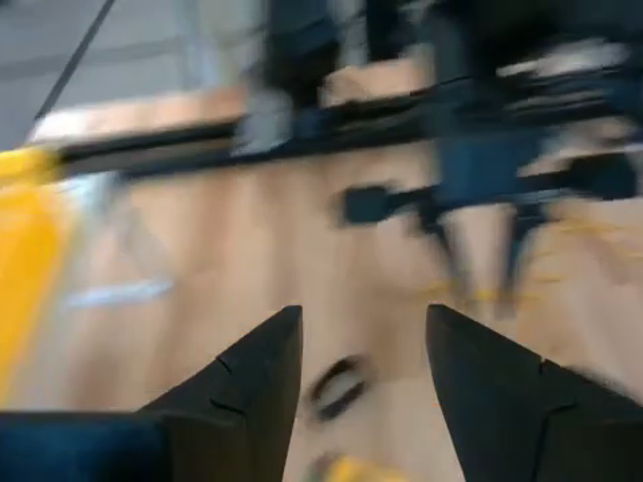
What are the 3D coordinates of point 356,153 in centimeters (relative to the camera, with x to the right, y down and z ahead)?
(4.0, -10.0, 49.6)

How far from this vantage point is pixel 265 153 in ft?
1.649

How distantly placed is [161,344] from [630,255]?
41.1cm

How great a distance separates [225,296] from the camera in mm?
396

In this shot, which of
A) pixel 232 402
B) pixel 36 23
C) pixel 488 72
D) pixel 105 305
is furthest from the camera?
pixel 36 23

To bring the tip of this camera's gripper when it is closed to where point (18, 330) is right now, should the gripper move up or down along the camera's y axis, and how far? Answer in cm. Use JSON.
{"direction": "down", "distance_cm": 2.6}

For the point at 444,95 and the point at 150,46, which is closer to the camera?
the point at 444,95

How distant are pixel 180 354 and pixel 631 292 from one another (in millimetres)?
375

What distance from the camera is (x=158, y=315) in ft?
1.288

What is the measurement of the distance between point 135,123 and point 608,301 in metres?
0.566

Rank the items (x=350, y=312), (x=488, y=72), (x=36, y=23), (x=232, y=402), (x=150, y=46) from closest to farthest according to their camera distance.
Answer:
(x=232, y=402) < (x=488, y=72) < (x=350, y=312) < (x=150, y=46) < (x=36, y=23)

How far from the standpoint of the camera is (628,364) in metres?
0.310

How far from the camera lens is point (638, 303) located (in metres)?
0.339

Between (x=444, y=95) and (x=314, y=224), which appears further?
(x=314, y=224)

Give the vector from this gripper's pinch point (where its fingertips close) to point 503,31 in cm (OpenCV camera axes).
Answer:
(8.7, -13.4, 12.4)

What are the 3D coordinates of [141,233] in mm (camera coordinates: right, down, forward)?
(-191, -8, 461)

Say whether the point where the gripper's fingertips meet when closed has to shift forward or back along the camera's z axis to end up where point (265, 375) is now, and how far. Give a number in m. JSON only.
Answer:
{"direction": "back", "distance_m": 0.041}

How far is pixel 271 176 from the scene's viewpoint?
0.492 m

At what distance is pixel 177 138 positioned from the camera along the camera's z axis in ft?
1.750

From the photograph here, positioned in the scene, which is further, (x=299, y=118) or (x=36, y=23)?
(x=36, y=23)

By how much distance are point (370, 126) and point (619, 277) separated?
0.944 feet

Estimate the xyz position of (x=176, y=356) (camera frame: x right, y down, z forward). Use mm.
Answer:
(-122, 97, 364)

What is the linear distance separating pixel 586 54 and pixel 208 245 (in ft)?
1.679

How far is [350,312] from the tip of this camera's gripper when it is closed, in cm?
26.3

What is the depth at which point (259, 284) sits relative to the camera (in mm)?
400

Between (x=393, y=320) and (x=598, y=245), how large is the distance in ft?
0.643

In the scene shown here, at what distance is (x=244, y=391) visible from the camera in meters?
0.063
